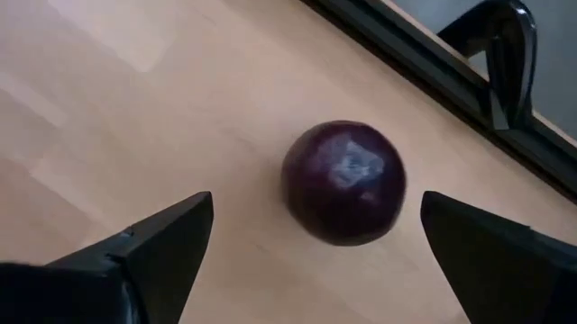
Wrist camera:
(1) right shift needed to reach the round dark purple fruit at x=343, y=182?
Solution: yes
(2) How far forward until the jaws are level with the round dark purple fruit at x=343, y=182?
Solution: about 32 mm
